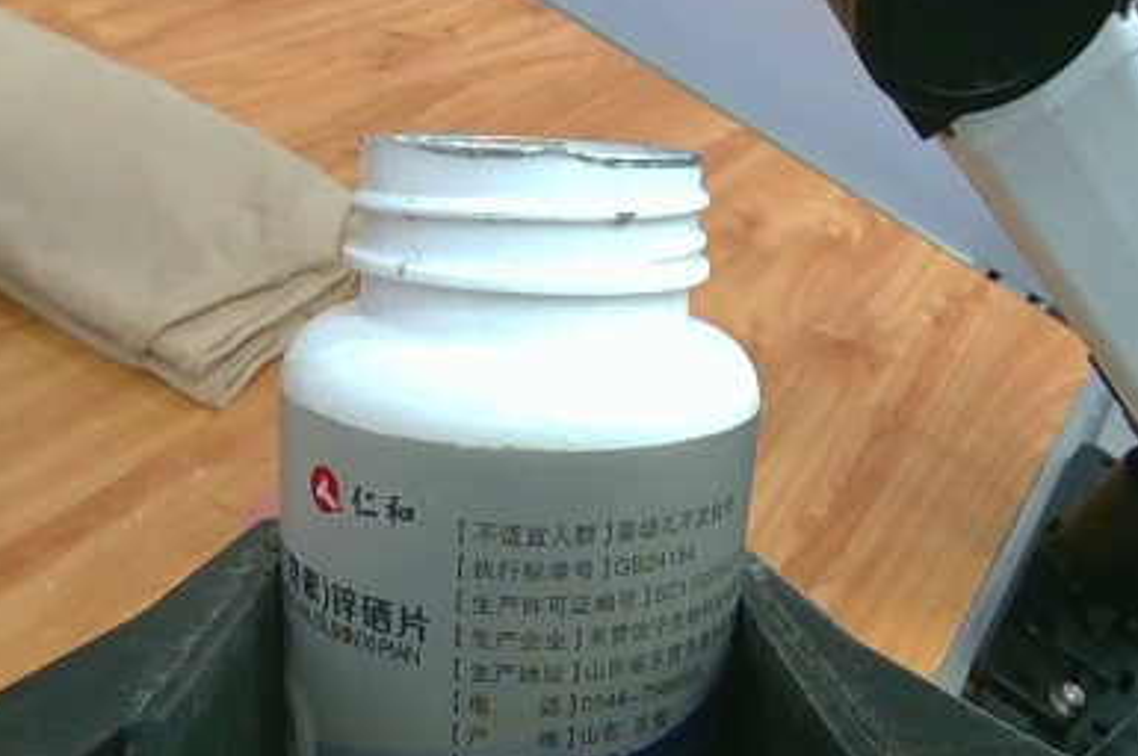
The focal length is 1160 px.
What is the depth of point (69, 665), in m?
0.097
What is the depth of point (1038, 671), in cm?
46.5
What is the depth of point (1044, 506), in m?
0.562
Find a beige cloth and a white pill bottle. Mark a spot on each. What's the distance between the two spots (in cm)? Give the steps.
Beige cloth: at (87, 187), depth ≈ 47.1 cm
White pill bottle: at (518, 438), depth ≈ 10.0 cm
Difference across the image ≈ 20.0 cm
Depth difference = 47.1 - 10.0 = 37.1 cm
Distance = √(difference across the image² + depth difference²) = √(20.0² + 37.1²) = 42.1 cm
